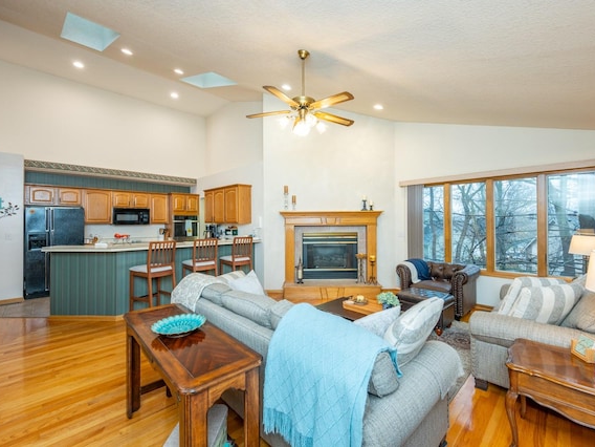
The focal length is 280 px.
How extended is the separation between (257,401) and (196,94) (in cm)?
649

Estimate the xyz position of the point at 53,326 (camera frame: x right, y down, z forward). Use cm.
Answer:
(-317, 135, 371)

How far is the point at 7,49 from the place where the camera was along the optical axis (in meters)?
4.79

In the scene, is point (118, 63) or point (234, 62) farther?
point (118, 63)

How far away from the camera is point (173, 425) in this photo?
6.36 feet

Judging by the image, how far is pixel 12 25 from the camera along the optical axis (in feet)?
13.7

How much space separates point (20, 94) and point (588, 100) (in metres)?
8.59

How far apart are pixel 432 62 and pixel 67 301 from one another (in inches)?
211

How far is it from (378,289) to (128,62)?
18.3 ft

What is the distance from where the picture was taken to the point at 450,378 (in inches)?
60.0

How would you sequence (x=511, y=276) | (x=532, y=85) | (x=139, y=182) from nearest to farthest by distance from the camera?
1. (x=532, y=85)
2. (x=511, y=276)
3. (x=139, y=182)

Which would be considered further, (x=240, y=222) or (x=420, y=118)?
(x=240, y=222)

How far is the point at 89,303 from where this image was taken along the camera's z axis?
3930 millimetres

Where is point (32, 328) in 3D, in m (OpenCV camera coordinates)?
(-3.37, 1.34, 3.64)

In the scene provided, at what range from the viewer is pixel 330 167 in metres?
5.28

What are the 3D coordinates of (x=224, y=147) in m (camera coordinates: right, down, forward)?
(-1.78, -1.87, 6.87)

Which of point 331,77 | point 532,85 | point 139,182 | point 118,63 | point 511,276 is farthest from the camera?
point 139,182

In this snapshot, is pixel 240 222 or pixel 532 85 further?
pixel 240 222

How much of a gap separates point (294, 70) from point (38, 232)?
215 inches

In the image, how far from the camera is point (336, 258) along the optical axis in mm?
5390

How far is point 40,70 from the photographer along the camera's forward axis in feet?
18.0

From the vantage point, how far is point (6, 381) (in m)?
2.45

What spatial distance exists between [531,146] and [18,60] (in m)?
8.77
